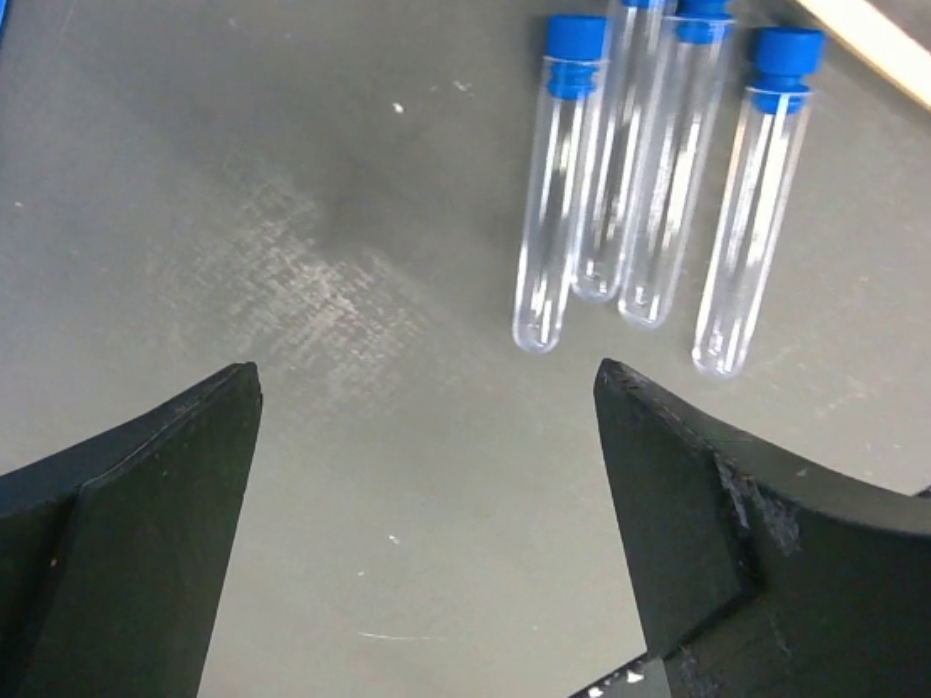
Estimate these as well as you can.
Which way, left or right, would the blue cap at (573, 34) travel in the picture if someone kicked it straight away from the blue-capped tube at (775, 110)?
left

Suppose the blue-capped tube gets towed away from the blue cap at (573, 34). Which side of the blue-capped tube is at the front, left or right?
right

